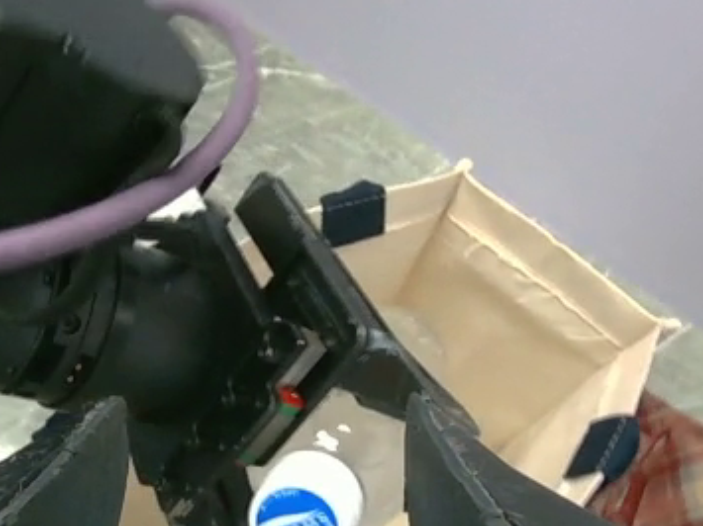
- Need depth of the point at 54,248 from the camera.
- 16.6cm
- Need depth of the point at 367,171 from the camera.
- 77.5cm
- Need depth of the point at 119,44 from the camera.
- 15.8cm
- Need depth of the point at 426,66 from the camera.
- 76.8cm
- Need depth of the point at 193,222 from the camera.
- 27.4cm
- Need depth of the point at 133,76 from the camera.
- 15.6cm
